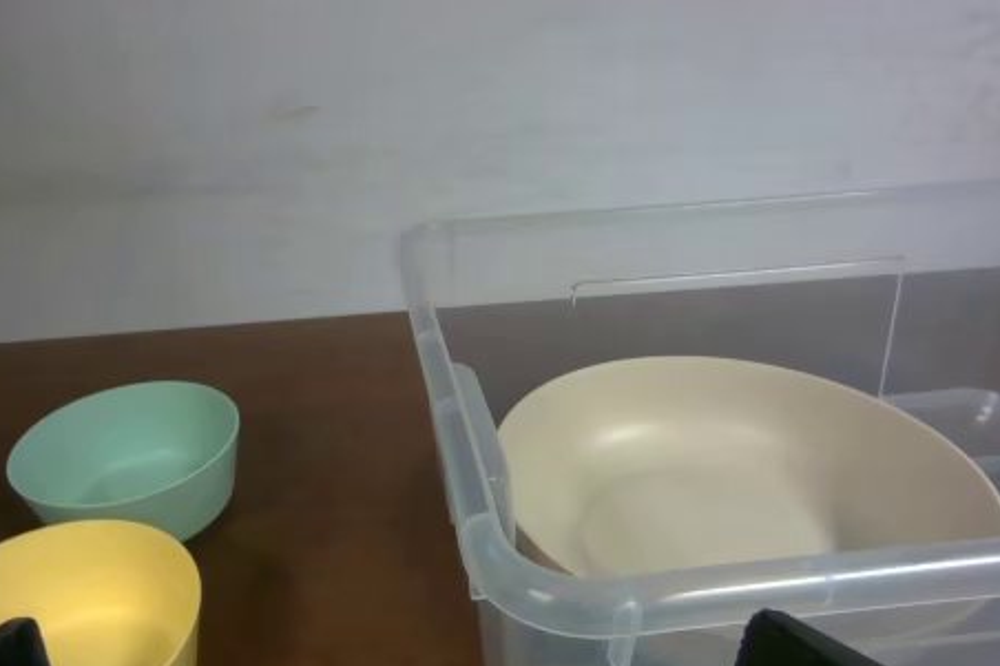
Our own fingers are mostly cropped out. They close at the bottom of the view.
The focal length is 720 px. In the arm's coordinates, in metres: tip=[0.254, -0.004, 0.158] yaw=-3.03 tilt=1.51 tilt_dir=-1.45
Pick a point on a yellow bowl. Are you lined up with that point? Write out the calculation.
Yellow bowl: pixel (98, 576)
Where the gripper would land if lowered vertically: below the image
Offset right in the image ~ -0.142 m
Offset up in the image ~ 0.171 m
Image right, in the arm's axes = (cos(yaw), sin(yaw)) = (cos(-3.03), sin(-3.03)) = (-0.994, -0.111)
Image up, in the arm's axes = (-sin(yaw), cos(yaw)) = (0.111, -0.994)
Move = offset right * image right + offset up * image up = -0.142 * (-0.994, -0.111) + 0.171 * (0.111, -0.994) = (0.160, -0.154) m
New position = tip + move = (0.254, -0.004) + (0.160, -0.154) = (0.414, -0.158) m
Distance to move = sqrt(0.160**2 + (-0.154)**2) = 0.222 m
Lined up (within 0.02 m)? 0.222 >= 0.02, so no
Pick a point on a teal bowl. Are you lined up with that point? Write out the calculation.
Teal bowl: pixel (127, 456)
Where the gripper would land if lowered vertically: below the image
Offset right in the image ~ -0.171 m
Offset up in the image ~ 0.285 m
Image right, in the arm's axes = (cos(yaw), sin(yaw)) = (cos(-3.03), sin(-3.03)) = (-0.994, -0.111)
Image up, in the arm's axes = (-sin(yaw), cos(yaw)) = (0.111, -0.994)
Move = offset right * image right + offset up * image up = -0.171 * (-0.994, -0.111) + 0.285 * (0.111, -0.994) = (0.202, -0.264) m
New position = tip + move = (0.254, -0.004) + (0.202, -0.264) = (0.456, -0.268) m
Distance to move = sqrt(0.202**2 + (-0.264)**2) = 0.332 m
Lined up (within 0.02 m)? 0.332 >= 0.02, so no
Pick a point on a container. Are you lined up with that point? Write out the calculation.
Container: pixel (919, 290)
Where the gripper would land if lowered vertically: below the image
Offset right in the image ~ 0.292 m
Offset up in the image ~ 0.325 m
Image right, in the arm's axes = (cos(yaw), sin(yaw)) = (cos(-3.03), sin(-3.03)) = (-0.994, -0.111)
Image up, in the arm's axes = (-sin(yaw), cos(yaw)) = (0.111, -0.994)
Move = offset right * image right + offset up * image up = 0.292 * (-0.994, -0.111) + 0.325 * (0.111, -0.994) = (-0.254, -0.355) m
New position = tip + move = (0.254, -0.004) + (-0.254, -0.355) = (0.000, -0.359) m
Distance to move = sqrt((-0.254)**2 + (-0.355)**2) = 0.437 m
Lined up (within 0.02 m)? 0.437 >= 0.02, so no
